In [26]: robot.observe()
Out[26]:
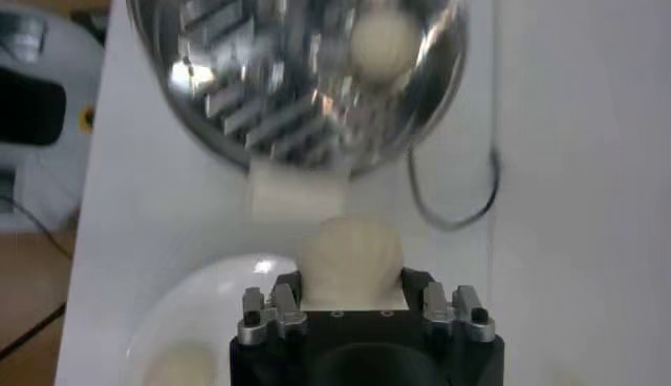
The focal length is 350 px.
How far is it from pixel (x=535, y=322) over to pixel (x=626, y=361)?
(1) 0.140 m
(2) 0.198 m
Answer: 2
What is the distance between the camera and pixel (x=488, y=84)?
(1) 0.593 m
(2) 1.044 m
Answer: 1
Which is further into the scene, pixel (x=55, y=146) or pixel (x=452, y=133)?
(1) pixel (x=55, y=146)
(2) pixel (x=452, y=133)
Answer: 1
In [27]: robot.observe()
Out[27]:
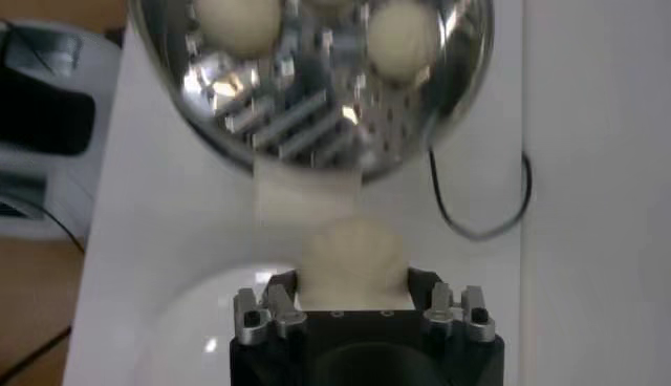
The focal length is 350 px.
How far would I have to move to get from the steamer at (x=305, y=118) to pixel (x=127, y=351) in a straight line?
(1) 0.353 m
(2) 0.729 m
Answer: 1
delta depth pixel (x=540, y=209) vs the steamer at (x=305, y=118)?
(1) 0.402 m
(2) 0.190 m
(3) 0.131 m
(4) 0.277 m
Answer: 2
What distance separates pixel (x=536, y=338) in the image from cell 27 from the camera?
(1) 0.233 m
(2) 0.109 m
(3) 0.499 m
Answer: 3
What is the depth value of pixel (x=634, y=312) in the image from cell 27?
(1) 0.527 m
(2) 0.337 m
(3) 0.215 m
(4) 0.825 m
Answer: 1
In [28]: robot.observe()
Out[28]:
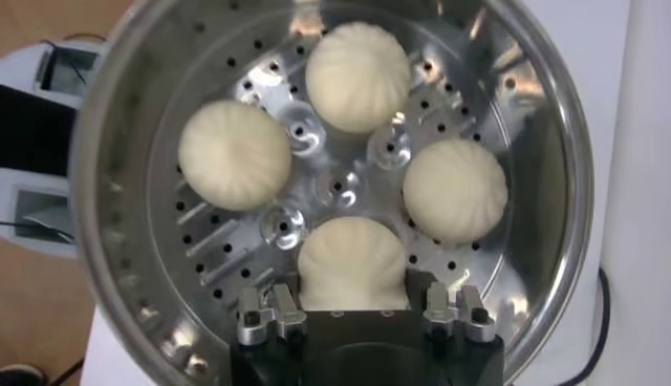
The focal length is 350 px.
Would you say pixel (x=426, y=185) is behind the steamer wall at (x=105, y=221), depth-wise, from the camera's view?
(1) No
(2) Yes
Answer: 2
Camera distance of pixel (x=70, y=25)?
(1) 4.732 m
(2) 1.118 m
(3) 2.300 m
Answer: 2
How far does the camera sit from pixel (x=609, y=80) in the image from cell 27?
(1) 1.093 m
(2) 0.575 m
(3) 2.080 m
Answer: 2
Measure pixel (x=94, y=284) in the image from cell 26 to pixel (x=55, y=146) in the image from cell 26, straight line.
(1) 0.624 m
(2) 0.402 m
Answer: 1
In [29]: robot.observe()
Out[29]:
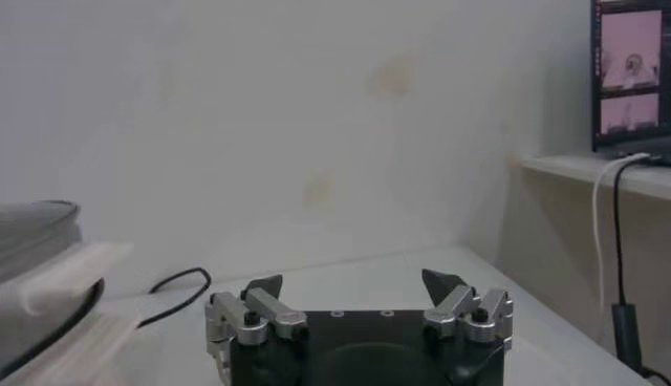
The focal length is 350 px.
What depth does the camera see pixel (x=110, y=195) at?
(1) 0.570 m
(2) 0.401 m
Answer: 1
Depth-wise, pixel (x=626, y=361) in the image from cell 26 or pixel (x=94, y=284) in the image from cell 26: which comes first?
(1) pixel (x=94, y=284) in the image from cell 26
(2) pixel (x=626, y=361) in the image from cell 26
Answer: 1
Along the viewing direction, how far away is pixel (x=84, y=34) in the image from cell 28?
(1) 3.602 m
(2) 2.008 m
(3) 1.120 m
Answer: 3
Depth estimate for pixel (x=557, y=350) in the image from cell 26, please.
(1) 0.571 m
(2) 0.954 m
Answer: 1
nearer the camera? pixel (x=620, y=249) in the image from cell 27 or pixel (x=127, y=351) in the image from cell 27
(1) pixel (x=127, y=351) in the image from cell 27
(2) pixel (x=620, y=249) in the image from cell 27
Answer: 1
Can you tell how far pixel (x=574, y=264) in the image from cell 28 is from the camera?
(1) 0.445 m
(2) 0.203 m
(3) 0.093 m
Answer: 2
